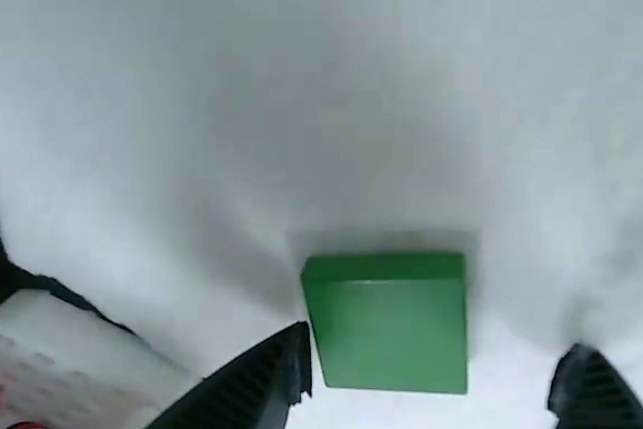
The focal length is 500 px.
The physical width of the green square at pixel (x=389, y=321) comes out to 35 mm.
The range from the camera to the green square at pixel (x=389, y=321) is 113 mm.
